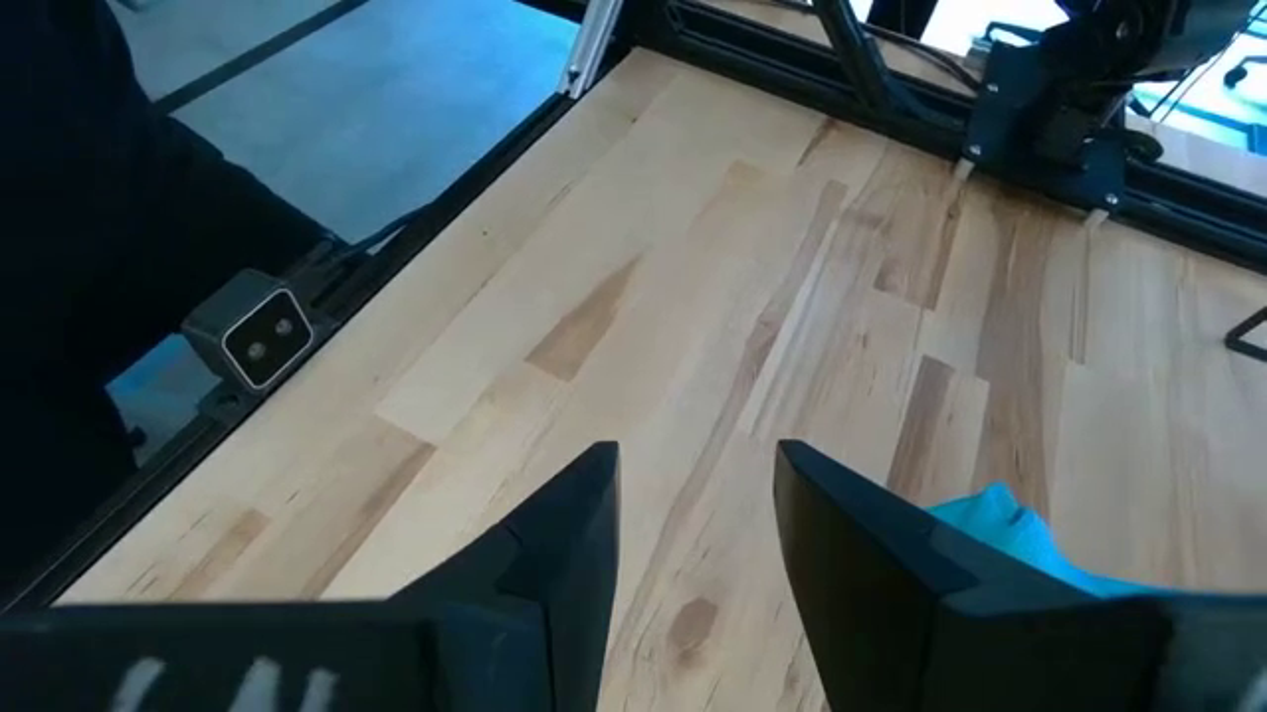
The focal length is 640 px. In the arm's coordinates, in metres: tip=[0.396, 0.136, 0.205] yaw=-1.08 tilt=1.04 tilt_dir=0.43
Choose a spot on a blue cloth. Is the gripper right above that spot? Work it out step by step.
Blue cloth: pixel (986, 515)
Where the gripper would land: (614, 708)
Gap right in the picture ≈ 0.185 m
Gap up in the picture ≈ 0.087 m
Picture right, in the arm's axes = (cos(yaw), sin(yaw)) = (cos(-1.08), sin(-1.08)) = (0.471, -0.882)
Picture up, in the arm's axes = (-sin(yaw), cos(yaw)) = (0.882, 0.471)
Move = gap right × picture right + gap up × picture up = 0.185 × (0.471, -0.882) + 0.087 × (0.882, 0.471) = (0.164, -0.122) m
Target = tip + move = (0.396, 0.136) + (0.164, -0.122) = (0.560, 0.014) m
Distance to move = √(0.164² + (-0.122)²) = 0.204 m
Lined up (within 0.02 m)? 0.204 ≥ 0.02, so no
